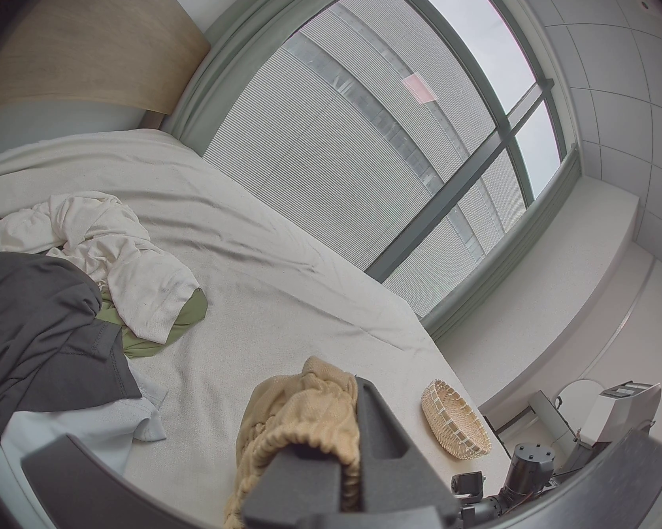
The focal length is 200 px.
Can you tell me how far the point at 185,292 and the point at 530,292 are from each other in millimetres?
2312

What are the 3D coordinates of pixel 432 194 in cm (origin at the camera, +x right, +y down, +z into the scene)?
(73.6, -52.4, 136.3)

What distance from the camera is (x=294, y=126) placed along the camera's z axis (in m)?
0.992

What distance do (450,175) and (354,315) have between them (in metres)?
1.330

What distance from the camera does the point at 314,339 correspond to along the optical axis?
439mm

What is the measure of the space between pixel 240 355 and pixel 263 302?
0.489ft

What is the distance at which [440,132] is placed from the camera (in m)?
1.143

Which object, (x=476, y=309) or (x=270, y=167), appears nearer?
(x=270, y=167)

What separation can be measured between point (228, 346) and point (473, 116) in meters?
1.894

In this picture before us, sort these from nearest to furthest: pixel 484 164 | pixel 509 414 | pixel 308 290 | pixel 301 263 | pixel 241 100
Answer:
pixel 308 290 < pixel 301 263 < pixel 241 100 < pixel 484 164 < pixel 509 414

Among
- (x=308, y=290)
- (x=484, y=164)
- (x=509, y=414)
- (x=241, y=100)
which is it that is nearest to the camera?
(x=308, y=290)

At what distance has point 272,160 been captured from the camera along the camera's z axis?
41.40 inches

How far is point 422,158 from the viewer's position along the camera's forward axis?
1216 millimetres

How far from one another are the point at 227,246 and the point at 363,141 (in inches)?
40.38

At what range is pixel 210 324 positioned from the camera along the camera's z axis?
0.292m

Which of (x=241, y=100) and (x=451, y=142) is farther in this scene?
(x=451, y=142)

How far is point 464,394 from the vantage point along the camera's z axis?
2.595 ft

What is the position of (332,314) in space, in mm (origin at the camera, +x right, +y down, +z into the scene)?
(4, 144, 587)

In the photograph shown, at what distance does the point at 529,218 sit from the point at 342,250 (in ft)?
5.717

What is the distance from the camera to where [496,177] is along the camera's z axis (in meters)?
1.269

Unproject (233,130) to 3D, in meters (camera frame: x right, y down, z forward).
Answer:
(-0.522, -0.715, 0.924)

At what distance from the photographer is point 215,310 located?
1.052ft

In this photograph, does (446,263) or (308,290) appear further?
(446,263)
